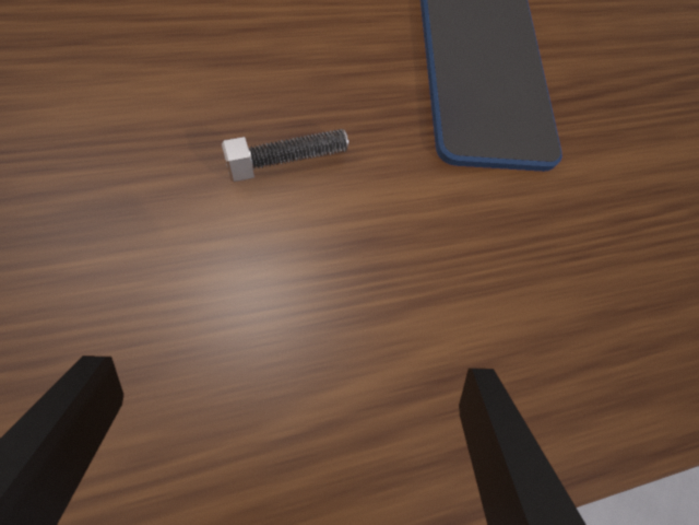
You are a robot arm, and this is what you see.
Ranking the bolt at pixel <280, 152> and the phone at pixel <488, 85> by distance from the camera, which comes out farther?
I'd go with the phone.
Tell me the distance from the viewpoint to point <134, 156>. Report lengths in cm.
Somewhere near 20.6 cm.
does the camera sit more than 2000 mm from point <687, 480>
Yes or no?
No
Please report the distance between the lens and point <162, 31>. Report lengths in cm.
Estimated at 23.5 cm.
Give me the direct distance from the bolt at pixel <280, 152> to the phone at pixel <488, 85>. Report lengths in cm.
I'd say 13.0 cm.
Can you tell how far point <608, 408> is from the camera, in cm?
Close to 19.5 cm.
